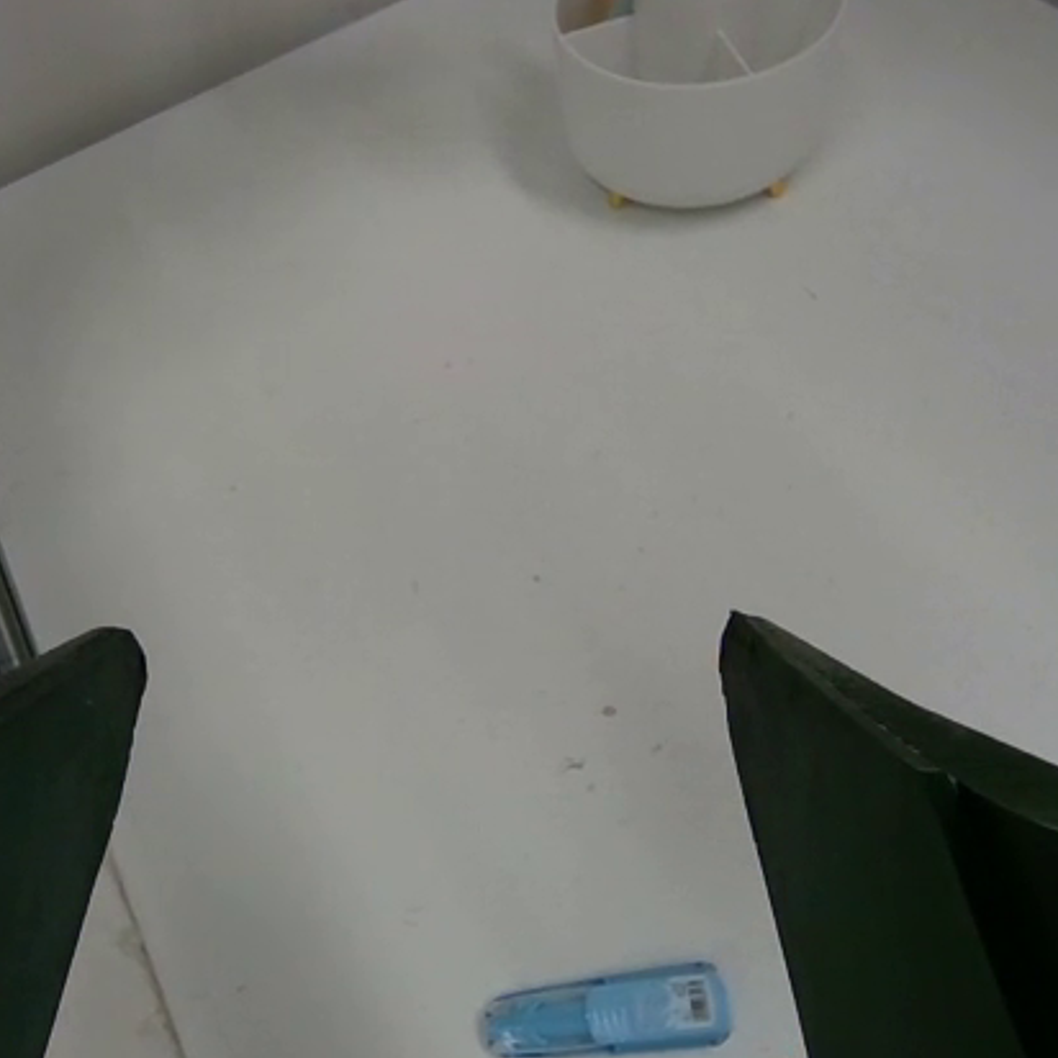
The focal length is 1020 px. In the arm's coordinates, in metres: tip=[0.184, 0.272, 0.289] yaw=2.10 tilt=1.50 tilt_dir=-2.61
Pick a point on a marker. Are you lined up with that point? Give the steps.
Marker: at (604, 1015)
Spot straight below the gripper: (553, 994)
Offset right in the image ≈ 0.017 m
Offset up in the image ≈ -0.009 m
Image right, in the arm's axes = (cos(yaw), sin(yaw)) = (cos(2.10), sin(2.10)) = (-0.505, 0.863)
Image up, in the arm's axes = (-sin(yaw), cos(yaw)) = (-0.863, -0.505)
Move = offset right × image right + offset up × image up = 0.017 × (-0.505, 0.863) + (-0.009) × (-0.863, -0.505) = (-0.001, 0.019) m
New position = tip + move = (0.184, 0.272) + (-0.001, 0.019) = (0.183, 0.291) m
Length of the move = √((-0.001)² + 0.019²) = 0.019 m
Lined up (within 0.02 m)? 0.019 < 0.02, so yes
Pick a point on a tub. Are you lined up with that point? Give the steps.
Tub: at (707, 88)
Spot straight below the gripper: (553, 994)
Offset right in the image ≈ 0.103 m
Offset up in the image ≈ 0.373 m
Image right, in the arm's axes = (cos(yaw), sin(yaw)) = (cos(2.10), sin(2.10)) = (-0.505, 0.863)
Image up, in the arm's axes = (-sin(yaw), cos(yaw)) = (-0.863, -0.505)
Move = offset right × image right + offset up × image up = 0.103 × (-0.505, 0.863) + 0.373 × (-0.863, -0.505) = (-0.374, -0.099) m
New position = tip + move = (0.184, 0.272) + (-0.374, -0.099) = (-0.190, 0.173) m
Length of the move = √((-0.374)² + (-0.099)²) = 0.387 m
Lined up (within 0.02 m)? 0.387 ≥ 0.02, so no
